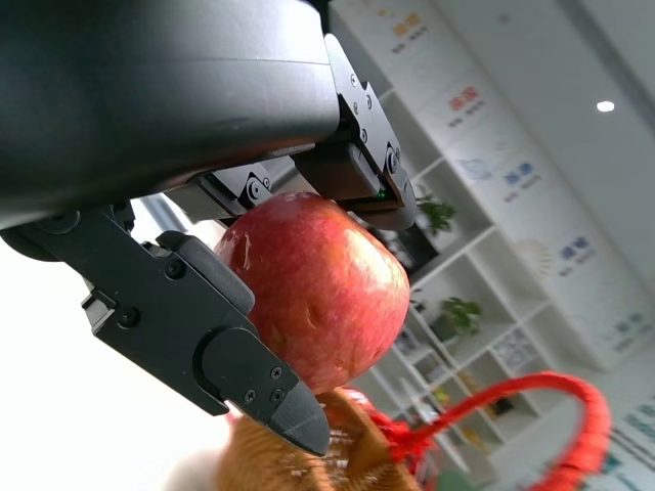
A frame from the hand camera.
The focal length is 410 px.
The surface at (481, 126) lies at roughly 3.46 m from the camera.
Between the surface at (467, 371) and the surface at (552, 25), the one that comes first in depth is the surface at (552, 25).
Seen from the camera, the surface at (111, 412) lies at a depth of 0.23 m.
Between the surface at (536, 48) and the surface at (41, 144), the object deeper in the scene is the surface at (536, 48).
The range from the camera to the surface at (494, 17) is 3.00 m.
